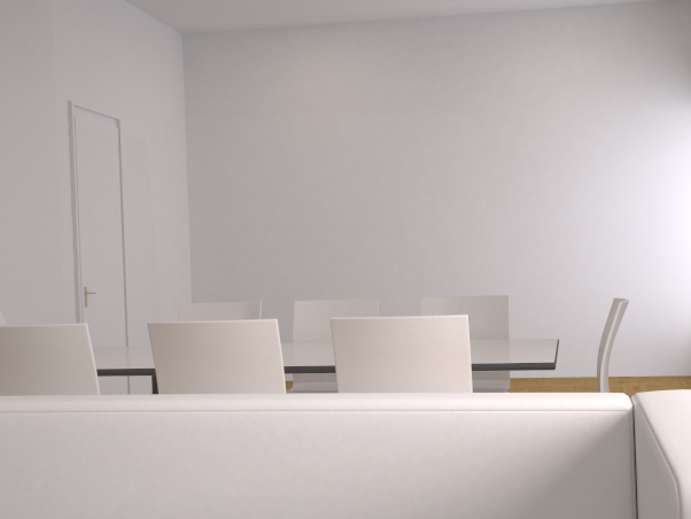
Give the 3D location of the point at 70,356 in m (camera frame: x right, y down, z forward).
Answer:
(-0.98, 0.35, 3.71)

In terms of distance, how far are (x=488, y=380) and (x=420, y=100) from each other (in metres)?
5.06

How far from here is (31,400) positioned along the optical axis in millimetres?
1966

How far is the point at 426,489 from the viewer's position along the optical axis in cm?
172

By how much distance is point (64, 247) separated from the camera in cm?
787

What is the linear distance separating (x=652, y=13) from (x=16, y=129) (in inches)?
228

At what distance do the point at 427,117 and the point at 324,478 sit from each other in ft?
27.3

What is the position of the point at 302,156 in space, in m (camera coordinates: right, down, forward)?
(-0.42, -1.01, 10.14)

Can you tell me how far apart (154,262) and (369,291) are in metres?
2.07

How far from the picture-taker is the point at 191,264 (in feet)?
34.1

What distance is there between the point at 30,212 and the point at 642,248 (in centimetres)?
546

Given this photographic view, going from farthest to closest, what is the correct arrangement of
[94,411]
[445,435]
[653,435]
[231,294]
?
[231,294], [94,411], [445,435], [653,435]

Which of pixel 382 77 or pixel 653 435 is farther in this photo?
pixel 382 77

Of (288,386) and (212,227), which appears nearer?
(288,386)

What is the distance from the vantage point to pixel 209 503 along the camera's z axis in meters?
1.80

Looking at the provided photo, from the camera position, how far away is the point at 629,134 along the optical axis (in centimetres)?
946

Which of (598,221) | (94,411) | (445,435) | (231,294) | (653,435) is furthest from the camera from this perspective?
(231,294)

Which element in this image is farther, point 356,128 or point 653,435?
point 356,128

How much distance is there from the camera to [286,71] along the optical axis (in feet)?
33.4

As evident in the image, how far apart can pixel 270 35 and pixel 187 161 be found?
151 cm

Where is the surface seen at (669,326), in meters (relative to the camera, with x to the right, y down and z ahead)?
(3.04, 0.63, 9.37)

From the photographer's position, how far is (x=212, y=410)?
185cm

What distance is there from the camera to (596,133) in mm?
9530
